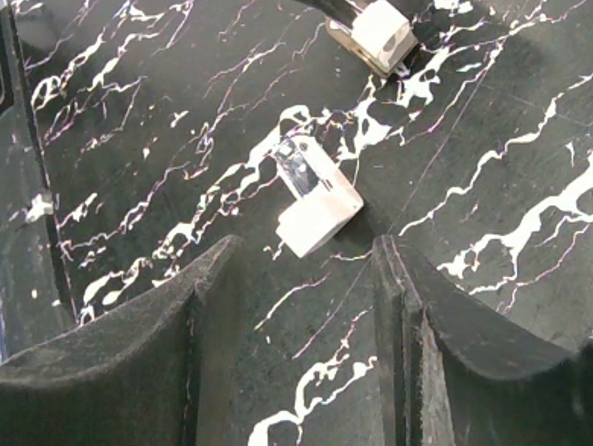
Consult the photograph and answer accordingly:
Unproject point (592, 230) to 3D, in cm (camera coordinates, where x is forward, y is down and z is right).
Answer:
(24.5, 0.3, 12.5)

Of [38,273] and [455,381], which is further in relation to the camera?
[38,273]

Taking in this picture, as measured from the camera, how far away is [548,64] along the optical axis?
271 millimetres

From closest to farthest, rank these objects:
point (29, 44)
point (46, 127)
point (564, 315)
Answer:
point (564, 315) < point (46, 127) < point (29, 44)

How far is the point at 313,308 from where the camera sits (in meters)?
0.32

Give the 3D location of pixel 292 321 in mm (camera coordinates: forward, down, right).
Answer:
(321, 52, -2)

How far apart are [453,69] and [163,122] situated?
0.21 metres

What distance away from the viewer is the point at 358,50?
0.32m

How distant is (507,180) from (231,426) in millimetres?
191

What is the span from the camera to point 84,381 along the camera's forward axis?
0.06 meters

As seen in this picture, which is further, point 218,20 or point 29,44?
point 29,44

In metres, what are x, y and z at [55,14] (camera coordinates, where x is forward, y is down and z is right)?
(0.533, -0.185, -0.214)

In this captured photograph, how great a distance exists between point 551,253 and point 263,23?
0.23 metres

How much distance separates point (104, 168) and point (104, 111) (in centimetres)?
4.7

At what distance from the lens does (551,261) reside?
0.25m

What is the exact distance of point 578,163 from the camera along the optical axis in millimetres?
254

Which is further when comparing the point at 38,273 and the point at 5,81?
the point at 5,81

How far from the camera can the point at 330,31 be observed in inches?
13.41

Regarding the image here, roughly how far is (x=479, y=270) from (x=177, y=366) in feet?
0.66

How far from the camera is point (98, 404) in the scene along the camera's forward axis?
6.2 centimetres

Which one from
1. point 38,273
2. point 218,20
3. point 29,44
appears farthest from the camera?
point 29,44

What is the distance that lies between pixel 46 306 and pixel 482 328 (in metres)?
0.41

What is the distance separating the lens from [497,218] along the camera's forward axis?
0.884 feet
